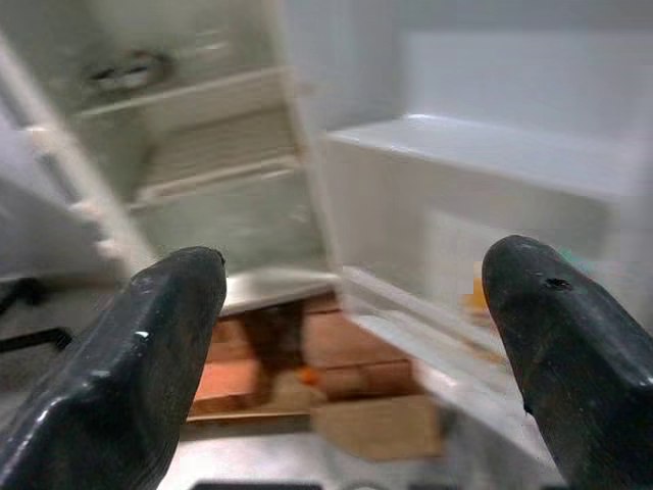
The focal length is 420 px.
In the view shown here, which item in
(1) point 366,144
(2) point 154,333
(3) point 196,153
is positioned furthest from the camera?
(3) point 196,153

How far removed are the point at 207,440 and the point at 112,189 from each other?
1.779 feet

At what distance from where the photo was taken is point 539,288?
0.077 metres

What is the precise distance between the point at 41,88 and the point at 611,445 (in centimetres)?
66.6

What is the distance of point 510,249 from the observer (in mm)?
92

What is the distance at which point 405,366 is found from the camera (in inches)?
32.90

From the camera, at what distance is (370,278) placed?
65.2 cm

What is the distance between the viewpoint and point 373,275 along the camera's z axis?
0.654 metres

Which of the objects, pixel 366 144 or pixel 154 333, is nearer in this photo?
pixel 154 333

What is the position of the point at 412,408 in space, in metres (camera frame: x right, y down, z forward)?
(0.169, 0.325, 0.818)

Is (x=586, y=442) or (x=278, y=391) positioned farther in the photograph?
(x=278, y=391)

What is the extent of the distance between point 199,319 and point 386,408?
0.817 meters

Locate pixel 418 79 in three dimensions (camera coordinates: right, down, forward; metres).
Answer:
(0.103, -0.187, 0.465)

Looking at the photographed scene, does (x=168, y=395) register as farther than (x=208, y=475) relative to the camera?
No

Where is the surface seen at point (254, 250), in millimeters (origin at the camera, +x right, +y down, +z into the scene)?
(-156, 12, 884)

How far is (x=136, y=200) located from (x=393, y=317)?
49.4 centimetres

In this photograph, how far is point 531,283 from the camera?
79mm

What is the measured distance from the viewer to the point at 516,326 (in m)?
0.085

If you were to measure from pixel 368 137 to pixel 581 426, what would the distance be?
45.3 centimetres

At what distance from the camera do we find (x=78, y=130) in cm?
59.4

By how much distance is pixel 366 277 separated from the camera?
654 millimetres

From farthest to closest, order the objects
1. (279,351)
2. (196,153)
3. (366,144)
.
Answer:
(279,351) > (196,153) > (366,144)

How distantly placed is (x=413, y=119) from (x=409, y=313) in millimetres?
294
